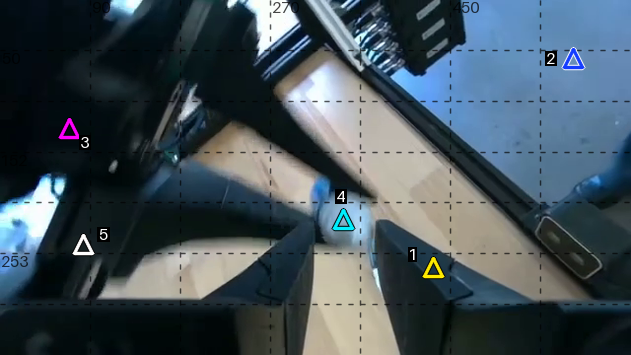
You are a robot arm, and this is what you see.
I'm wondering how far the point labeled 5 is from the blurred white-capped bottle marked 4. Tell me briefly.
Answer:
Just about 8.0 cm.
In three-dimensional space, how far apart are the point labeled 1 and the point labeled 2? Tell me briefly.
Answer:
Approximately 130.8 cm.
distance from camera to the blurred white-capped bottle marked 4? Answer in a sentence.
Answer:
Its depth is about 10.6 cm.
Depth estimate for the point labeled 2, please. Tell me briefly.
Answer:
Close to 102.0 cm.
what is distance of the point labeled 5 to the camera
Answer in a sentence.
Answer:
The camera is 9.4 cm from the point labeled 5.
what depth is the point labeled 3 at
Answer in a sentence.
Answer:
Its depth is about 8.0 cm.
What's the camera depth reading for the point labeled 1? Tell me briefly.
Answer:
Estimated at 7.1 cm.
